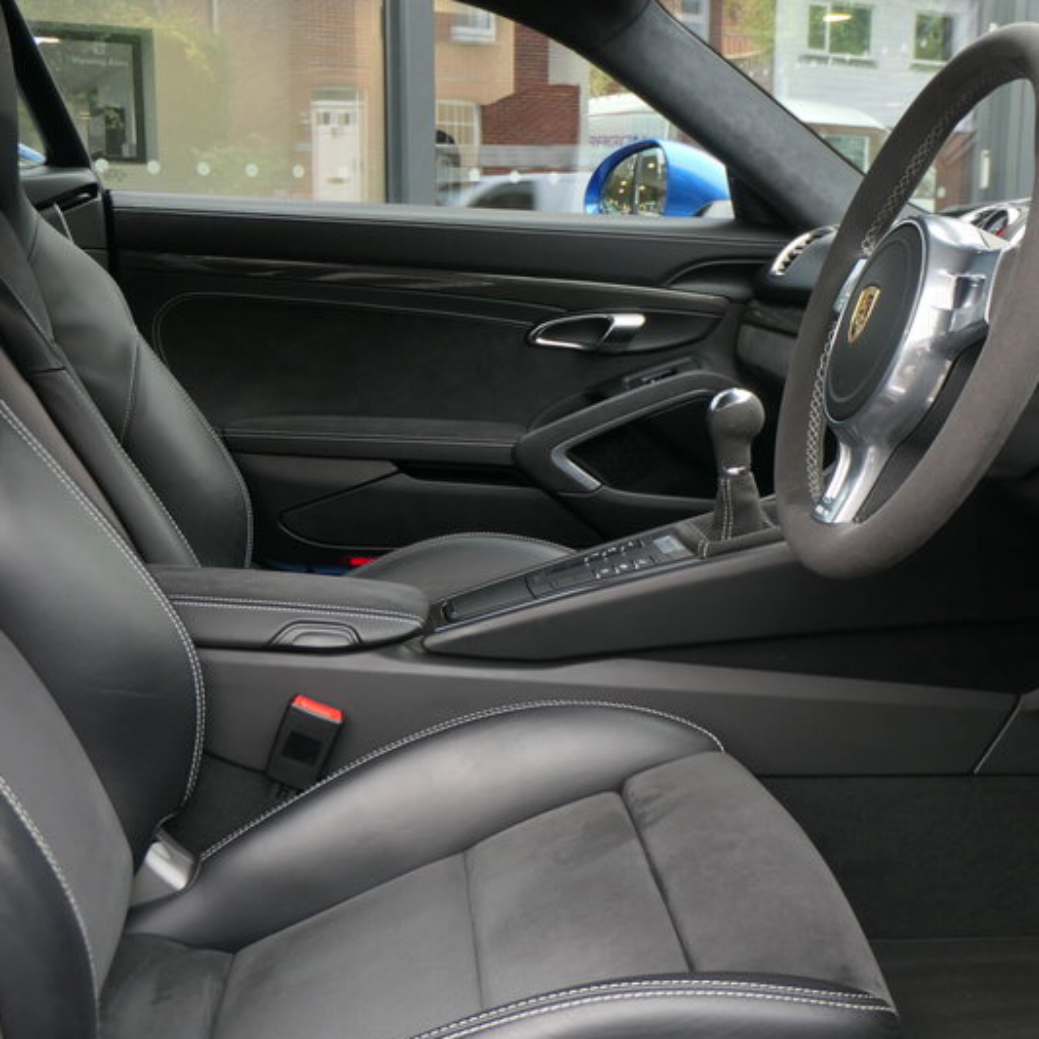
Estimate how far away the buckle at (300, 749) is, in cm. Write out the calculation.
Opposite edges: (321, 701), (285, 790)
True size: about 8.4 cm
Size in the image = sqrt((321 - 285)^2 + (790 - 701)^2) = 96 px
Focal length: about 1330 px
Distance = focal length * true size / size in the image = 1330 * 8.4 / 96 = 116.4 cm
